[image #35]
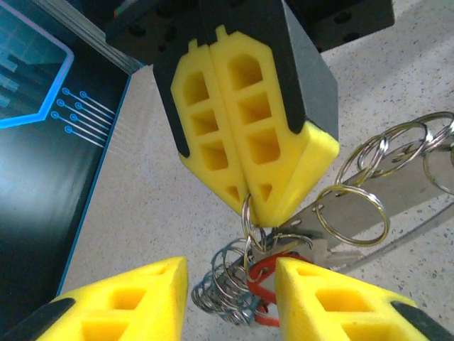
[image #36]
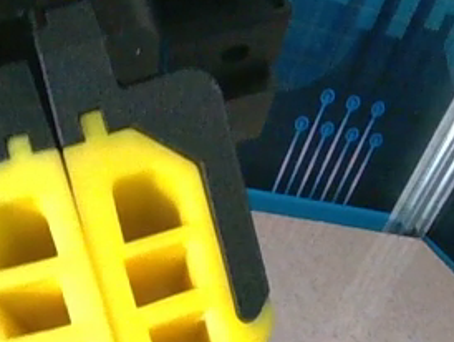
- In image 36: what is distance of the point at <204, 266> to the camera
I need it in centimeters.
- 10.2 cm.
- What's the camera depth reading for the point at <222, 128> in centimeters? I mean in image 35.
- Its depth is about 9.2 cm.
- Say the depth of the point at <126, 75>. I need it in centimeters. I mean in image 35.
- Its depth is about 83.5 cm.
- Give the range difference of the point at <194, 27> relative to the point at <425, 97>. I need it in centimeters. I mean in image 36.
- That's about -74.6 cm.
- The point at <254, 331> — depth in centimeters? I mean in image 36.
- I'd say 10.3 cm.
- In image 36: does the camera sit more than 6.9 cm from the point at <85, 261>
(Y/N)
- Y.
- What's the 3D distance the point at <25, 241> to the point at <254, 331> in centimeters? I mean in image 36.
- 4.0 cm
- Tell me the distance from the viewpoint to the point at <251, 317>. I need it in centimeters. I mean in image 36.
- Its depth is about 10.3 cm.
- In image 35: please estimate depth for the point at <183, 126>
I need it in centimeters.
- The point at <183, 126> sits about 10.0 cm away.
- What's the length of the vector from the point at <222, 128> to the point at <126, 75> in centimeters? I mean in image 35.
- It's about 84.8 cm.
